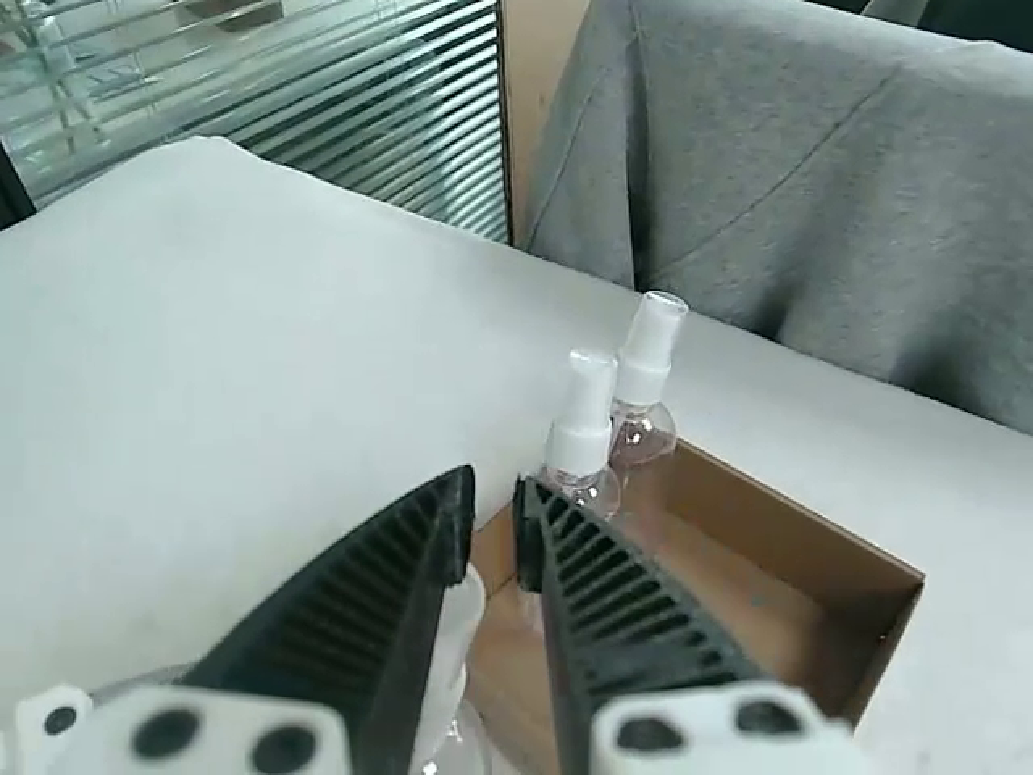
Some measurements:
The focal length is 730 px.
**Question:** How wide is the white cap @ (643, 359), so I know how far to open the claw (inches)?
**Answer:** 0.8

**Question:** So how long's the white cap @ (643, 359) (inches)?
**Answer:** 1.9

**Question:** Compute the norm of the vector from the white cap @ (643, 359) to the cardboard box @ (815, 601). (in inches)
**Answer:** 6.2

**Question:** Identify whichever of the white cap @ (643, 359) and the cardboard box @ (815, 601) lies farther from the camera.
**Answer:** cardboard box

